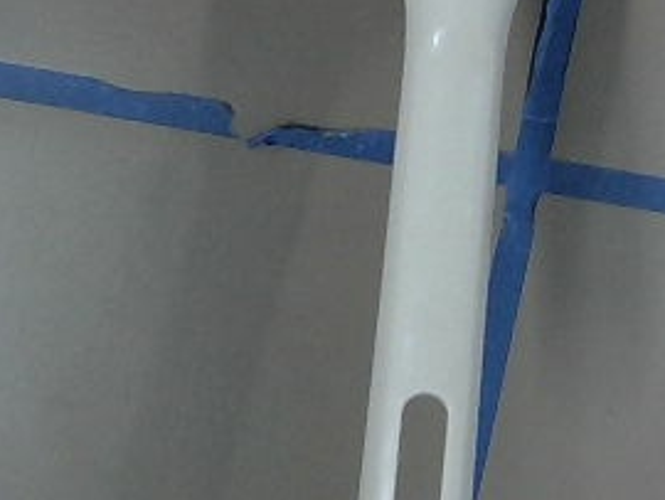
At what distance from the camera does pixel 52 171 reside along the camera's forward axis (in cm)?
32.2

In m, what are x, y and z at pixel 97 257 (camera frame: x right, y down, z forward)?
(-0.067, 0.002, 0.328)

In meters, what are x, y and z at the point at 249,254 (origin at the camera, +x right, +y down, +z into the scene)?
(-0.023, 0.001, 0.327)

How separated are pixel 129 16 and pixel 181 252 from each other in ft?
0.22

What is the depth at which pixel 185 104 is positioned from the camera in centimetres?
31.6

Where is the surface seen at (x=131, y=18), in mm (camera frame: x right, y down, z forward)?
(-55, -63, 310)

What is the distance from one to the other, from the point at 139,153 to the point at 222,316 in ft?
0.17

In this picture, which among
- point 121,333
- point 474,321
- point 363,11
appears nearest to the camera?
point 474,321

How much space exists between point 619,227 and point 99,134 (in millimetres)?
148

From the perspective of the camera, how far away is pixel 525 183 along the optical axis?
1.045ft

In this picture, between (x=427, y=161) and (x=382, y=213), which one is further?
(x=382, y=213)

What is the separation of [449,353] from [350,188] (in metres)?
0.09

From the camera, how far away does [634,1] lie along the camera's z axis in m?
0.30

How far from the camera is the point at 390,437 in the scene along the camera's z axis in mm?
248

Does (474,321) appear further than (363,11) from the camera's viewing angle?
No

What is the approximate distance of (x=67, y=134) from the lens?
0.32m

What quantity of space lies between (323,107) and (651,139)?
91mm

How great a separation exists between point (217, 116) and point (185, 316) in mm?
59

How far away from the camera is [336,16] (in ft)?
1.01

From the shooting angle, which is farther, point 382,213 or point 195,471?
point 195,471

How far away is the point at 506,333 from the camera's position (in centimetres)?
33.0

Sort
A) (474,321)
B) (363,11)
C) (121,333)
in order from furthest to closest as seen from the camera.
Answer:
(121,333)
(363,11)
(474,321)

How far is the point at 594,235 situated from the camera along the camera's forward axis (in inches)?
12.67
